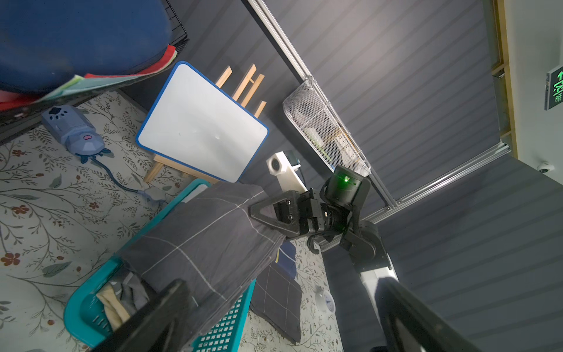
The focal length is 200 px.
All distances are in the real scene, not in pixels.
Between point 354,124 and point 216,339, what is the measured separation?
0.726 metres

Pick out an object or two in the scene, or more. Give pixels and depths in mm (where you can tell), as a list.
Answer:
- pillowcase (207, 243): 239 mm
- basket (88, 310)

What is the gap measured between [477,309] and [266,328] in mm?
699

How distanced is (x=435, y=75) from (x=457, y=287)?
70.5cm

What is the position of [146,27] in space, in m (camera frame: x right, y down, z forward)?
(-0.136, -0.141, 0.199)

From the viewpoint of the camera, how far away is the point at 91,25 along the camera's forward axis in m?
0.148

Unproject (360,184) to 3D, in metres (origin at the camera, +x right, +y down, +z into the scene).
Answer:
(0.140, 0.014, 0.347)

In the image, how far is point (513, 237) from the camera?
2.242 feet

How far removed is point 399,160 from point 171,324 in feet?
3.172

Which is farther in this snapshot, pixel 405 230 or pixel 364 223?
pixel 405 230

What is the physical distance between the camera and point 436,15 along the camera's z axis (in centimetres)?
56.3

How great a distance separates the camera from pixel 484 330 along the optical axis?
616 mm

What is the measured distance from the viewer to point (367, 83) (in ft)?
2.168

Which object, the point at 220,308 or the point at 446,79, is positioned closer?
the point at 220,308

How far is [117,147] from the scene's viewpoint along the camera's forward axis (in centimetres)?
50.3

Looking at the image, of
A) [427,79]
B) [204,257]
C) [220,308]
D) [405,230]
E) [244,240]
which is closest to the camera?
[220,308]

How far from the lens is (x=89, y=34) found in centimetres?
14.7

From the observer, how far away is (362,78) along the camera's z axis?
0.652 metres
